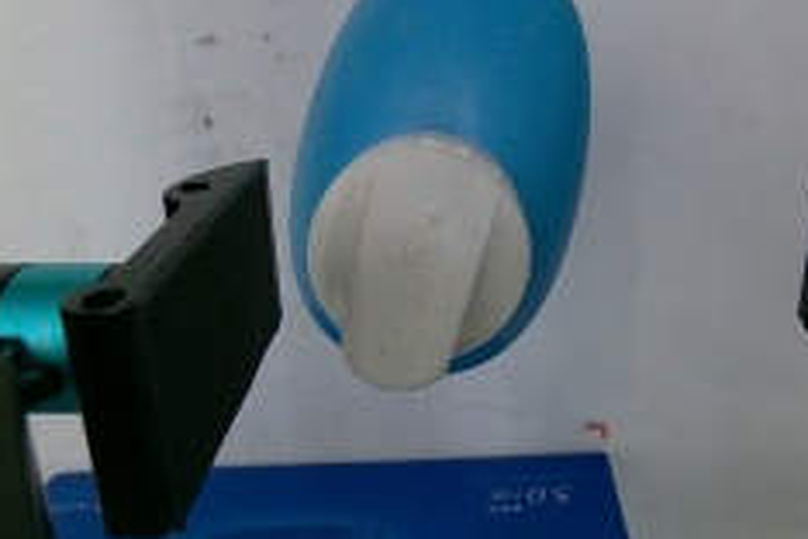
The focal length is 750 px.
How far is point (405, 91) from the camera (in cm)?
12.4
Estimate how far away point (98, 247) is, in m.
0.311
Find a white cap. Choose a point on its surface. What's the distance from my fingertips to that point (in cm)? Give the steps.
Where the fingertips would meet: at (540, 240), depth ≈ 11.4 cm
White cap: at (419, 229), depth ≈ 10.2 cm
Forward = object depth − fingertip depth = 10.2 − 11.4 = -1.2 cm
Right of the fingertips ≈ -1.7 cm
Down from the fingertips ≈ -0.2 cm
Total distance = √(forward² + right² + down²) = √((-1.2)² + (-1.7)² + (-0.2)²) = 2.1 cm
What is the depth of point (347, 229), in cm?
10.7
